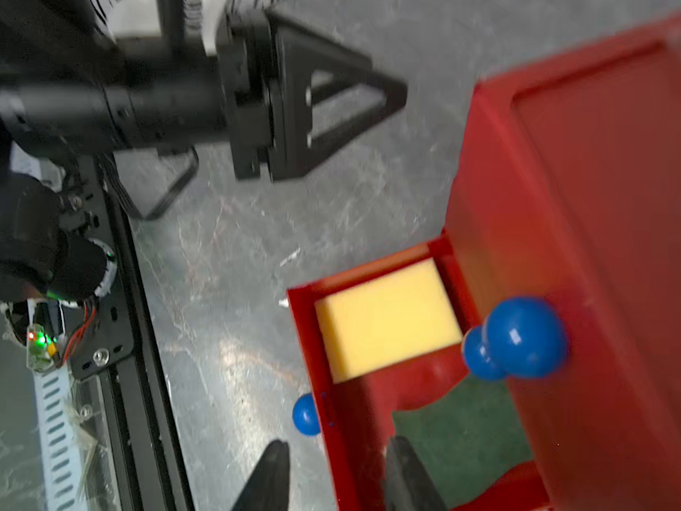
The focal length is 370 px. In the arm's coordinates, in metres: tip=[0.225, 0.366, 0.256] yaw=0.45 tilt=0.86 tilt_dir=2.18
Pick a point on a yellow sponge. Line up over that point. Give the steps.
Yellow sponge: pixel (387, 321)
Going straight down, the gripper lands at: (390, 418)
Gap right in the image ≈ 0.001 m
Gap up in the image ≈ 0.075 m
Image right, in the arm's axes = (cos(yaw), sin(yaw)) = (cos(0.45), sin(0.45)) = (0.900, 0.435)
Image up, in the arm's axes = (-sin(yaw), cos(yaw)) = (-0.435, 0.900)
Move = gap right × image right + gap up × image up = 0.001 × (0.900, 0.435) + 0.075 × (-0.435, 0.900) = (-0.032, 0.068) m
Goal = tip + move = (0.225, 0.366) + (-0.032, 0.068) = (0.193, 0.434) m
Distance to move = √((-0.032)² + 0.068²) = 0.075 m
Lined up before the move (within 0.02 m)? 0.075 ≥ 0.02, so no
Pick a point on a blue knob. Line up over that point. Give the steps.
Blue knob: pixel (524, 335)
Going straight down, the gripper lands at: (390, 418)
Gap right in the image ≈ 0.063 m
Gap up in the image ≈ 0.035 m
Image right, in the arm's axes = (cos(yaw), sin(yaw)) = (cos(0.45), sin(0.45)) = (0.900, 0.435)
Image up, in the arm's axes = (-sin(yaw), cos(yaw)) = (-0.435, 0.900)
Move = gap right × image right + gap up × image up = 0.063 × (0.900, 0.435) + 0.035 × (-0.435, 0.900) = (0.041, 0.059) m
Goal = tip + move = (0.225, 0.366) + (0.041, 0.059) = (0.266, 0.425) m
Distance to move = √(0.041² + 0.059²) = 0.072 m
Lined up before the move (within 0.02 m)? 0.072 ≥ 0.02, so no
